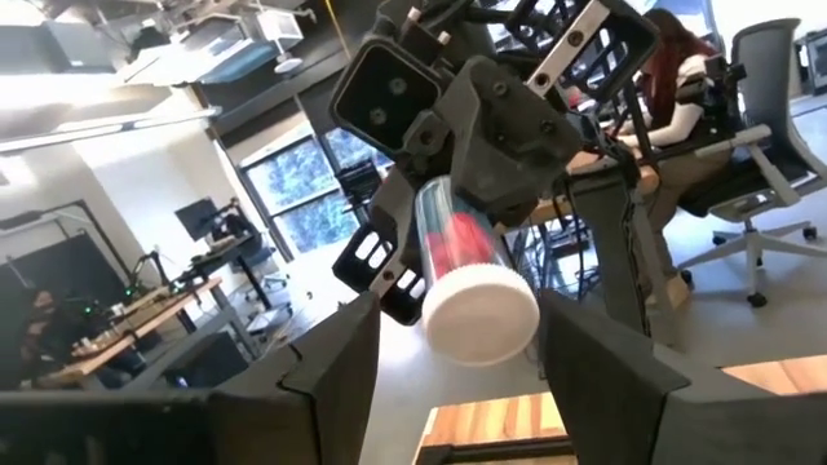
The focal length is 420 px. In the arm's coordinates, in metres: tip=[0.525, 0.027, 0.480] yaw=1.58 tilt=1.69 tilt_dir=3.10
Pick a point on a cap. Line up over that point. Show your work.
Cap: pixel (478, 310)
Going straight down, the gripper lands at: (456, 309)
Offset right in the picture ≈ 0.005 m
Offset up in the picture ≈ -0.015 m
Picture right, in the arm's axes = (cos(yaw), sin(yaw)) = (cos(1.58), sin(1.58)) = (-0.009, 1.000)
Picture up, in the arm's axes = (-sin(yaw), cos(yaw)) = (-1.000, -0.009)
Move = offset right × picture right + offset up × picture up = 0.005 × (-0.009, 1.000) + (-0.015) × (-1.000, -0.009) = (0.015, 0.005) m
New position = tip + move = (0.525, 0.027) + (0.015, 0.005) = (0.540, 0.032) m
Distance to move = √(0.015² + 0.005²) = 0.016 m
Lined up to begin with (within 0.02 m)? 0.016 < 0.02, so yes
